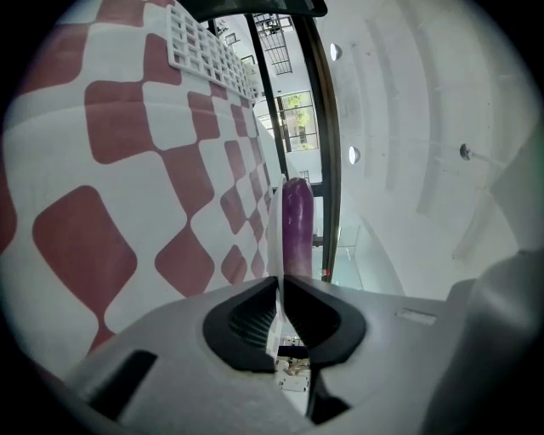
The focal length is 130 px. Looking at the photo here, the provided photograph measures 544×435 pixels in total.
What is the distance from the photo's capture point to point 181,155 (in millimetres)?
140

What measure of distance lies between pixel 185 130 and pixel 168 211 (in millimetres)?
117

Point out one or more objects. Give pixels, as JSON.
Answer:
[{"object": "eggplant", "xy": [296, 228]}]

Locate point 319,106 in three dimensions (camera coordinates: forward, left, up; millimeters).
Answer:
(389, -170, 421)

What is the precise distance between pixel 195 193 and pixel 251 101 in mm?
407

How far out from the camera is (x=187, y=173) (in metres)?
0.151

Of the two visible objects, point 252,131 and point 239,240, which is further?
point 252,131

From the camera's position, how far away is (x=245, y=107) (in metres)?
0.313

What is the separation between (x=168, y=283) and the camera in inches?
4.37

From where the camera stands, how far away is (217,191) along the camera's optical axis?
212 mm

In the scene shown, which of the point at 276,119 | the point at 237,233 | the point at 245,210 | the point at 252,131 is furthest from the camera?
the point at 276,119

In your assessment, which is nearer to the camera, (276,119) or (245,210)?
(245,210)

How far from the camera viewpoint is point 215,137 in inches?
8.02

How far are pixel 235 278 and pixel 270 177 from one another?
1.512 ft

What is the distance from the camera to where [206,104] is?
17.1 cm

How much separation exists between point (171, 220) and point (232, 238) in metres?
0.131

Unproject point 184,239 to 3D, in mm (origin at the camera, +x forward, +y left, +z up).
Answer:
(144, 115, -30)

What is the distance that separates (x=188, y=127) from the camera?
14.4 centimetres
